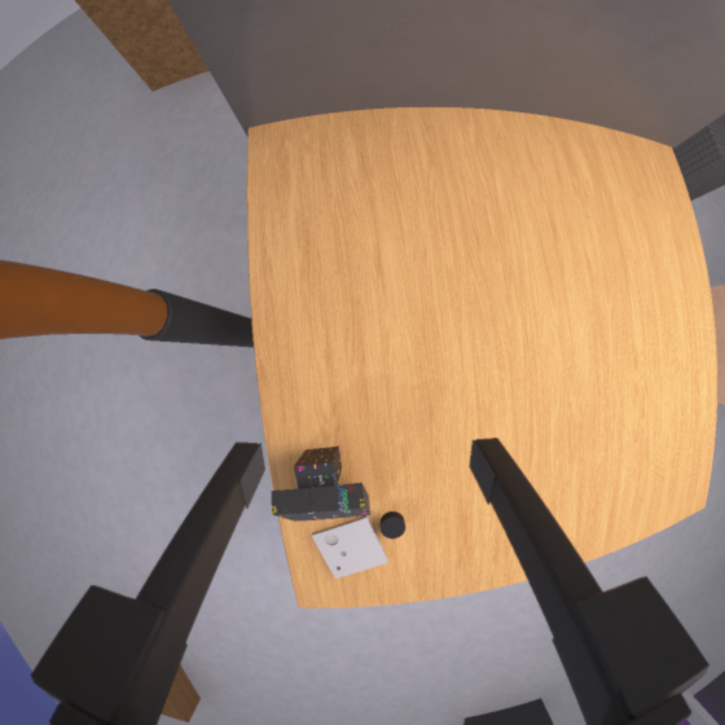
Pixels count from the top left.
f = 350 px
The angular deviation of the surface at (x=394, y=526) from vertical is 89°.
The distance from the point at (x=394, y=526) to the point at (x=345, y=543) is 0.090 metres.
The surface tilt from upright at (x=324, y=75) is 0°.
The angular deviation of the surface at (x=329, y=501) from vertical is 59°.
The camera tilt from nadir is 2°.
